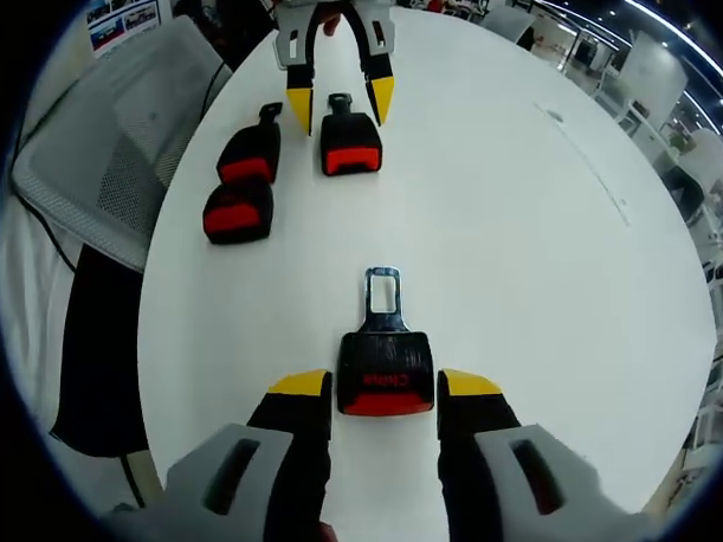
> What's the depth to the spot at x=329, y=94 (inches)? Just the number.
10.7
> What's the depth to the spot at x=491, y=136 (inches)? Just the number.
9.8
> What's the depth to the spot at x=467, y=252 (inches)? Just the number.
7.2
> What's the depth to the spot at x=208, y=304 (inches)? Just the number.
6.1
